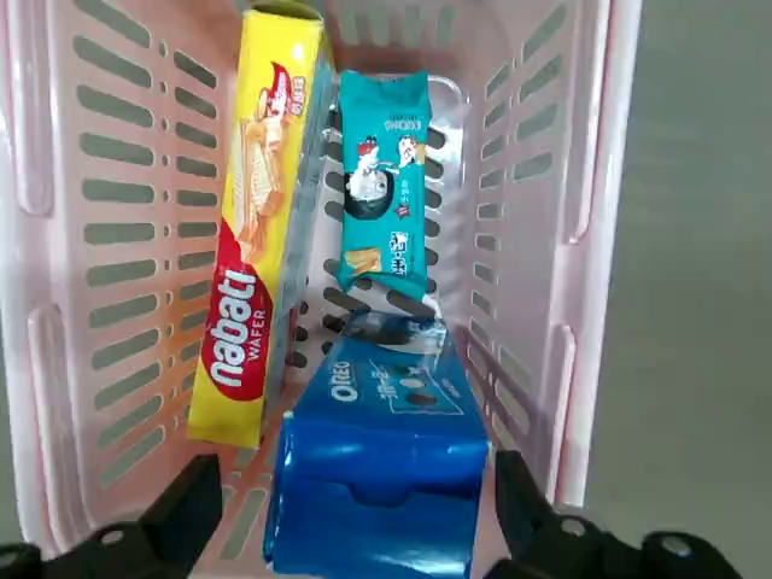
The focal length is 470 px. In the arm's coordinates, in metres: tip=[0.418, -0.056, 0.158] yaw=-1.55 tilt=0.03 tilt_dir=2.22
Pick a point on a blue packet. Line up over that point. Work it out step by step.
Blue packet: pixel (380, 463)
Going straight down, the gripper lands at: (362, 455)
Gap right in the picture ≈ 0.007 m
Gap up in the picture ≈ 0.008 m
Picture right, in the arm's axes = (cos(yaw), sin(yaw)) = (cos(-1.55), sin(-1.55)) = (0.021, -1.000)
Picture up, in the arm's axes = (-sin(yaw), cos(yaw)) = (1.000, 0.021)
Move = gap right × picture right + gap up × picture up = 0.007 × (0.021, -1.000) + 0.008 × (1.000, 0.021) = (0.008, -0.007) m
Goal = tip + move = (0.418, -0.056) + (0.008, -0.007) = (0.426, -0.063) m
Length of the move = √(0.008² + (-0.007)²) = 0.011 m
Lined up before the move (within 0.02 m)? 0.011 < 0.02, so yes
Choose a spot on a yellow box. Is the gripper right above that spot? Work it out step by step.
Yellow box: pixel (256, 218)
Going straight down, the gripper lands at: (362, 455)
Gap right in the picture ≈ -0.049 m
Gap up in the picture ≈ 0.079 m
Picture right, in the arm's axes = (cos(yaw), sin(yaw)) = (cos(-1.55), sin(-1.55)) = (0.021, -1.000)
Picture up, in the arm's axes = (-sin(yaw), cos(yaw)) = (1.000, 0.021)
Move = gap right × picture right + gap up × picture up = -0.049 × (0.021, -1.000) + 0.079 × (1.000, 0.021) = (0.078, 0.051) m
Goal = tip + move = (0.418, -0.056) + (0.078, 0.051) = (0.496, -0.005) m
Length of the move = √(0.078² + 0.051²) = 0.093 m
Lined up (within 0.02 m)? 0.093 ≥ 0.02, so no
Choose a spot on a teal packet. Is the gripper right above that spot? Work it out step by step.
Teal packet: pixel (382, 180)
Going straight down, the gripper lands at: (362, 455)
Gap right in the picture ≈ 0.003 m
Gap up in the picture ≈ 0.101 m
Picture right, in the arm's axes = (cos(yaw), sin(yaw)) = (cos(-1.55), sin(-1.55)) = (0.021, -1.000)
Picture up, in the arm's axes = (-sin(yaw), cos(yaw)) = (1.000, 0.021)
Move = gap right × picture right + gap up × picture up = 0.003 × (0.021, -1.000) + 0.101 × (1.000, 0.021) = (0.101, -0.001) m
Goal = tip + move = (0.418, -0.056) + (0.101, -0.001) = (0.519, -0.057) m
Length of the move = √(0.101² + (-0.001)²) = 0.101 m
Lined up (within 0.02 m)? 0.101 ≥ 0.02, so no
